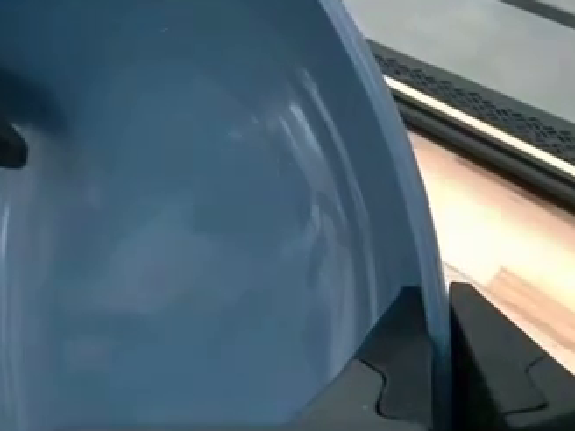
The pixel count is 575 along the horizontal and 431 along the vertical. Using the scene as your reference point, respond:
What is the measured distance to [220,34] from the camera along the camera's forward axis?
0.150 m

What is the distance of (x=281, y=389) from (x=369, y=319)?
3.5 centimetres

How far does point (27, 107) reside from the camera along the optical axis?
215 millimetres

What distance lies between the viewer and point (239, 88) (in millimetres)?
150

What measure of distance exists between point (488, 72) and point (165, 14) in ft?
6.042

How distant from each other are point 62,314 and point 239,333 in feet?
0.268

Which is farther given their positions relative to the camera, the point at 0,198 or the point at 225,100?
the point at 0,198

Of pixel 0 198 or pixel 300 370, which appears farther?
pixel 0 198

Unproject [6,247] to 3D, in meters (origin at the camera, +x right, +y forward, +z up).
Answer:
(-0.102, 0.224, -0.012)

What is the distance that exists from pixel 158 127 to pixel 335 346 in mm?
86

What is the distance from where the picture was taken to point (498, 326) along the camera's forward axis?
0.082 m

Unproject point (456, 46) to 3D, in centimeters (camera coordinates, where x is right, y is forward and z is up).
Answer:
(59.5, 193.6, 59.3)

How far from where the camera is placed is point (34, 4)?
19.6 cm

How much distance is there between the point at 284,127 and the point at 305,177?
14 mm

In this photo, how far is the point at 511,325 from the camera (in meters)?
0.082

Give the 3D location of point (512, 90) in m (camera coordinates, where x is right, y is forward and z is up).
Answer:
(0.721, 1.742, 0.401)

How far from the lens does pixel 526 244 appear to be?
1.360 ft

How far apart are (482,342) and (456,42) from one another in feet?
6.752

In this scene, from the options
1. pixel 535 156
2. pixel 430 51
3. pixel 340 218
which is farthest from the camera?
pixel 430 51

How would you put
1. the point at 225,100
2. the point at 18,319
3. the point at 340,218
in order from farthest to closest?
1. the point at 18,319
2. the point at 225,100
3. the point at 340,218

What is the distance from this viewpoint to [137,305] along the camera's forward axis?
182mm

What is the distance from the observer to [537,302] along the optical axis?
0.385 meters

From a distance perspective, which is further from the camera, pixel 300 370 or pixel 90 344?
pixel 90 344
